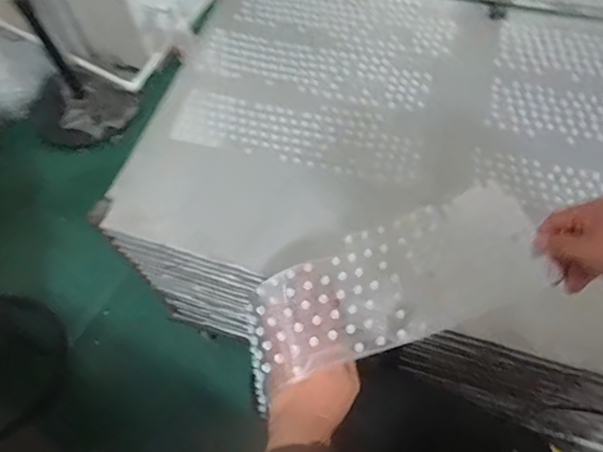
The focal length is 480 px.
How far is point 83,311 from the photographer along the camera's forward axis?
1238mm

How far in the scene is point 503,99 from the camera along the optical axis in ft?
2.602

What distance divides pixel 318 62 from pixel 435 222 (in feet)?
1.546

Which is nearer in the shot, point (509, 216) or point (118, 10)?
point (509, 216)

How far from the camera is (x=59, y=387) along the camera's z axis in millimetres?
1084

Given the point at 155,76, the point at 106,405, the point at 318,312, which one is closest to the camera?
the point at 318,312

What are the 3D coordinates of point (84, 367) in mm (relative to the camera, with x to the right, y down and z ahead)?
(-514, 338, 1147)

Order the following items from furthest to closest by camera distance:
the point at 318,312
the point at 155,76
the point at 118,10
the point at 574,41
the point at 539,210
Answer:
the point at 155,76, the point at 118,10, the point at 574,41, the point at 539,210, the point at 318,312

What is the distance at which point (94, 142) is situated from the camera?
150.7cm

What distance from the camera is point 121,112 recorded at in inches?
59.27

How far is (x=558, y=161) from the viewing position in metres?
0.723

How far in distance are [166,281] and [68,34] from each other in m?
1.083

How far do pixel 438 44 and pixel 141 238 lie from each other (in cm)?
60.3

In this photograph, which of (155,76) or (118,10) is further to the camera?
(155,76)

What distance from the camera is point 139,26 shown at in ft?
4.783

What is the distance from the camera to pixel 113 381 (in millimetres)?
1154

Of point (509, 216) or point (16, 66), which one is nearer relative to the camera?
point (509, 216)

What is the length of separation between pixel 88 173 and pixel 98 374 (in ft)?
2.017

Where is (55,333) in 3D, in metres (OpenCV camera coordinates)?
(-0.588, 0.259, 1.158)

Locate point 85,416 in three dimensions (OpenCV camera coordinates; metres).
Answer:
(-0.484, 0.428, 1.081)

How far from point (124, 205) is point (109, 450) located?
2.069ft

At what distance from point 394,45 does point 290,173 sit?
0.316 m

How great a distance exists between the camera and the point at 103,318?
3.998ft
